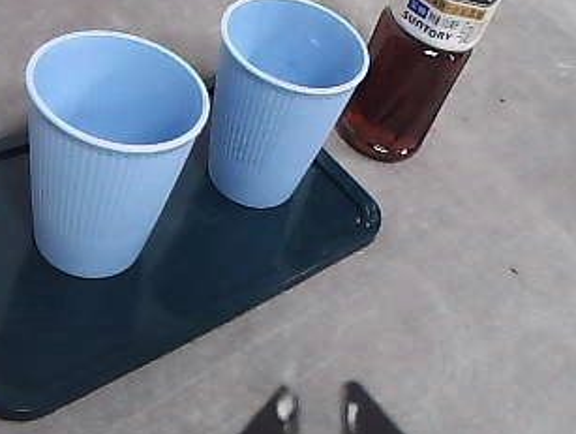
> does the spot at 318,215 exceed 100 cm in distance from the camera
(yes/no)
no
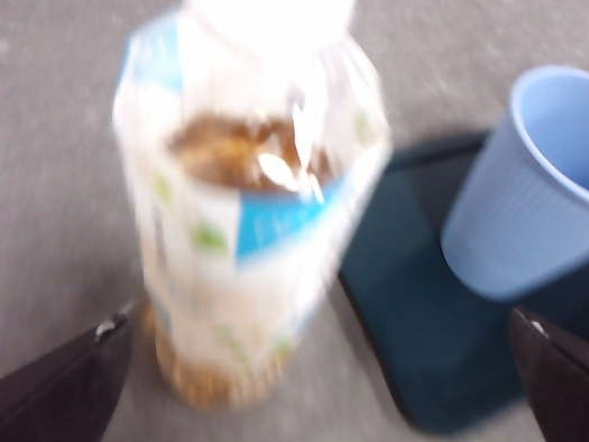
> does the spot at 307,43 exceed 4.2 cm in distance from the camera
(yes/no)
yes
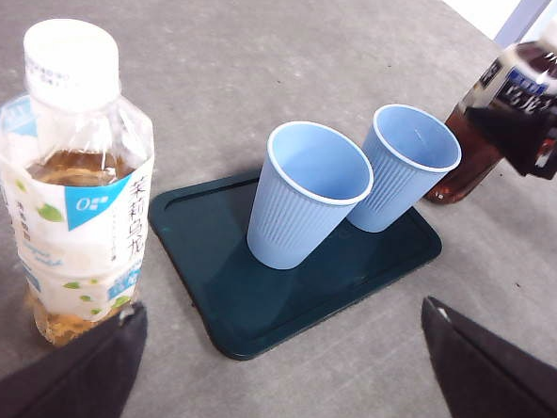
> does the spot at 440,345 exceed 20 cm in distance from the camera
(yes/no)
no
